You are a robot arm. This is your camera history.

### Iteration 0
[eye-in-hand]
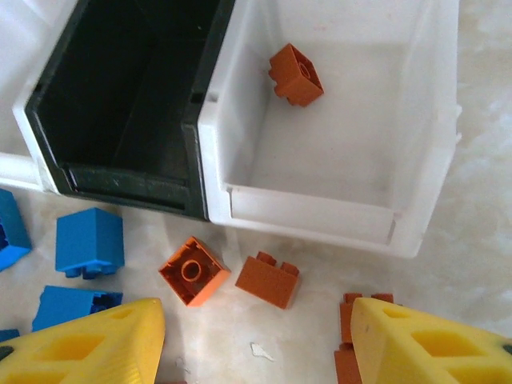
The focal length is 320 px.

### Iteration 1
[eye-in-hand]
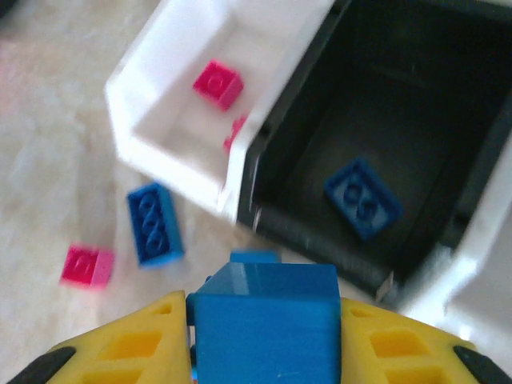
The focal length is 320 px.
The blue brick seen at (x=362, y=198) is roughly 0.034 meters across.
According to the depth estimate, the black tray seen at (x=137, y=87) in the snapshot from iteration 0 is 0.278 meters from the camera.
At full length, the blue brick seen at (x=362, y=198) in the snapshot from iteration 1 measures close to 0.050 meters.
